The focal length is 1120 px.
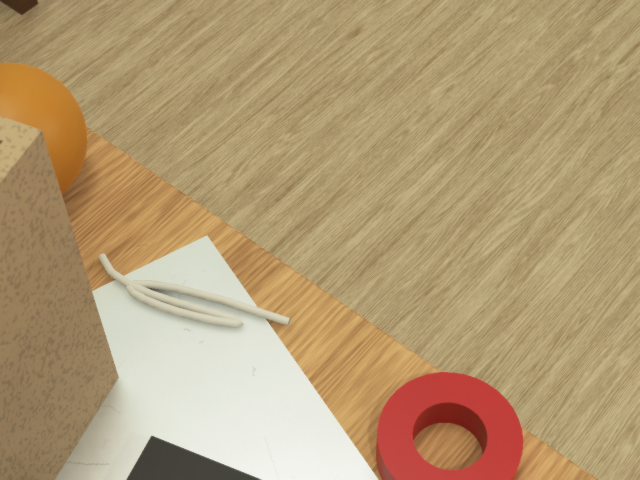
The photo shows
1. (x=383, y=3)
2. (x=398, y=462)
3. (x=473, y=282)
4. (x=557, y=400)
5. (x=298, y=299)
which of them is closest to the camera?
(x=398, y=462)

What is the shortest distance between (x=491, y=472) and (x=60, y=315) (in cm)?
18.9

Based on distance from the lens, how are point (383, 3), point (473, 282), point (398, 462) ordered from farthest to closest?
point (383, 3), point (473, 282), point (398, 462)

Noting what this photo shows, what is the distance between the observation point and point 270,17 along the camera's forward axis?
1938 millimetres

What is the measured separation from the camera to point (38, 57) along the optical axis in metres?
1.89

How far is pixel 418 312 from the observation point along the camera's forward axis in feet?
5.17

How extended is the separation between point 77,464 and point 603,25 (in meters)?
1.61

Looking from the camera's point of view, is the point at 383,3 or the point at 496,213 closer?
the point at 496,213

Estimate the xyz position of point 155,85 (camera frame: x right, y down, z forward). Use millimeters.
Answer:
(-270, -254, 1843)

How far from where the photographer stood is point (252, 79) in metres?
1.85

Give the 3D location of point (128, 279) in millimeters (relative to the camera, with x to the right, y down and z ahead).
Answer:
(-94, 19, 548)

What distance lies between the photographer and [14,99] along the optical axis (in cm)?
53.2

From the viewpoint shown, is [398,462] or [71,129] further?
[71,129]

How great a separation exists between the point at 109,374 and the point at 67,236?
0.10m

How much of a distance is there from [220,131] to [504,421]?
4.406 feet

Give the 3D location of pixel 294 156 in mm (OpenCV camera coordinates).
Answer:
(-40, -130, 1749)

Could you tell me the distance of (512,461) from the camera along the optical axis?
0.47 metres

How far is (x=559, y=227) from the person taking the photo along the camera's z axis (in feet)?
5.45

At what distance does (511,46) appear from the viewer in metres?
1.89

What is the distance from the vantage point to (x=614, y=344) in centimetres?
154.0

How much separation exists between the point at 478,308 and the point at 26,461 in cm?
117.1

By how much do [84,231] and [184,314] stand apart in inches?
3.03
